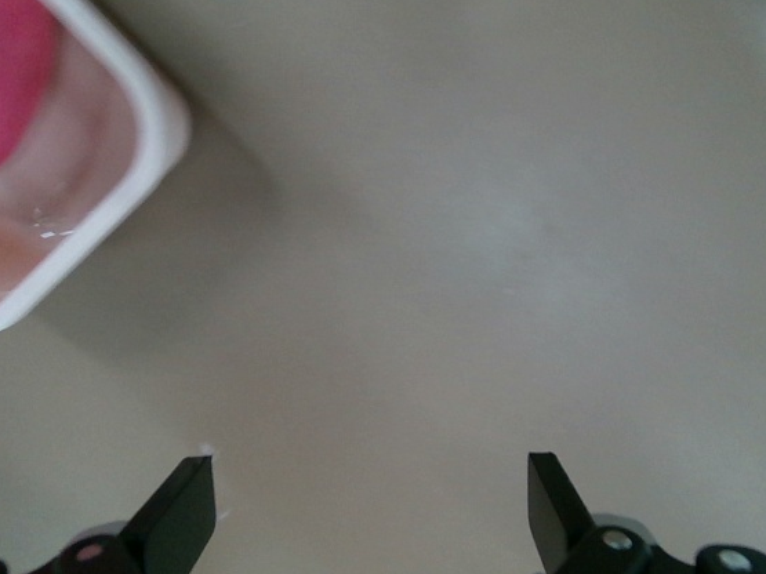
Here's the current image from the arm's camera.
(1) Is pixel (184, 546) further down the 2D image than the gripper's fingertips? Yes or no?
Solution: yes
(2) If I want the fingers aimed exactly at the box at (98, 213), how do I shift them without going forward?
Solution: left: 182 millimeters / up: 75 millimeters
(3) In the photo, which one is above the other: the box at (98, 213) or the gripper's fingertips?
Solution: the box at (98, 213)
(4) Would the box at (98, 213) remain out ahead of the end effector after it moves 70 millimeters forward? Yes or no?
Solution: yes
